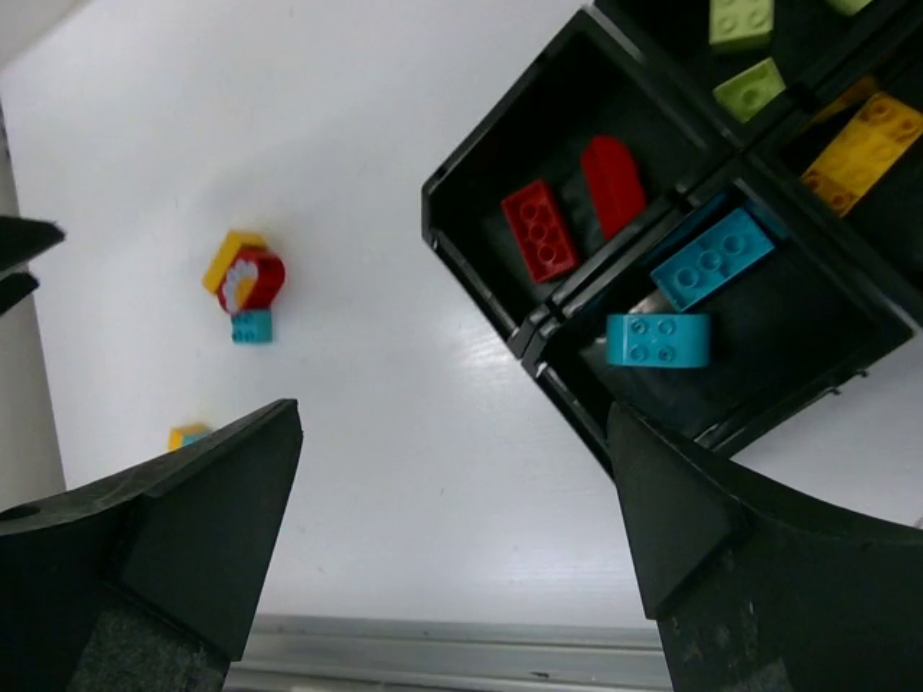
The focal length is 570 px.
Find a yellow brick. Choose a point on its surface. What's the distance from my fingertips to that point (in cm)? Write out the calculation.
Where the fingertips would meet: pixel (451, 414), depth: about 14.9 cm
Yellow brick: pixel (238, 238), depth: about 51.0 cm
Forward = object depth - fingertip depth = 51.0 - 14.9 = 36.1 cm
Right of the fingertips: about -20.7 cm
Down from the fingertips: about -11.3 cm
Total distance = sqrt(forward^2 + right^2 + down^2) = sqrt(36.1^2 + (-20.7)^2 + (-11.3)^2) = 43.1 cm
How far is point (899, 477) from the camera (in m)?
0.325
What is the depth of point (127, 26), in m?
0.609
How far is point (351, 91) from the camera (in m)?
0.482
